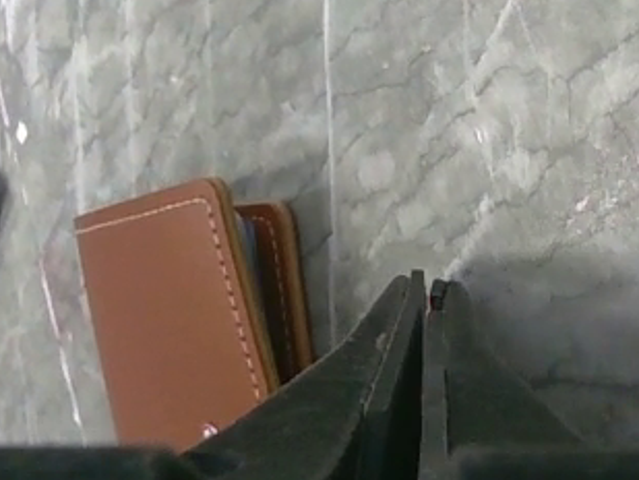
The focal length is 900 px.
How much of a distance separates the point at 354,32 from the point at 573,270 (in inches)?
2.36

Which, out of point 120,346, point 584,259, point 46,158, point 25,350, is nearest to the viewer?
point 584,259

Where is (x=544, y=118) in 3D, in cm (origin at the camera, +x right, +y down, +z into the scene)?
(3.4, -1.8, 13.2)

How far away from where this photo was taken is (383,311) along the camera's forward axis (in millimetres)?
126

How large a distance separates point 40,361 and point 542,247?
0.20 meters

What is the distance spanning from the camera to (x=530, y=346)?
14.2 centimetres

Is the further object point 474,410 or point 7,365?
point 7,365

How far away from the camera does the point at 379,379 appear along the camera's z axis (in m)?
0.10

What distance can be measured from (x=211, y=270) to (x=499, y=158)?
0.06 m

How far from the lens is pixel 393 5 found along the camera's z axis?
0.500 feet

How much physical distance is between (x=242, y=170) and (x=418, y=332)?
0.08 metres

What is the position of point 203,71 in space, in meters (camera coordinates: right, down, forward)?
(-0.024, -0.037, 0.200)

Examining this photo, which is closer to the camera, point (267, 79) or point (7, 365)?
point (267, 79)

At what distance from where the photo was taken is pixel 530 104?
134 mm

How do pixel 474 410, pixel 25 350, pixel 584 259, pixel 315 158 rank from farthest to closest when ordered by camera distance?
pixel 25 350 > pixel 315 158 > pixel 584 259 > pixel 474 410

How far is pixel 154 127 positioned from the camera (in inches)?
8.69

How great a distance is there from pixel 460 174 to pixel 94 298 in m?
0.10

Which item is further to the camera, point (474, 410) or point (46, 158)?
point (46, 158)

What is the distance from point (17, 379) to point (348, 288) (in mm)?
176

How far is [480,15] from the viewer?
13.8 centimetres

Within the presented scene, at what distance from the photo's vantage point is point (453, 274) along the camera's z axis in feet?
0.50

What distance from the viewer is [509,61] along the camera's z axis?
5.32 inches

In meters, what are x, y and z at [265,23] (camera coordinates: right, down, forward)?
(-0.010, -0.043, 0.181)
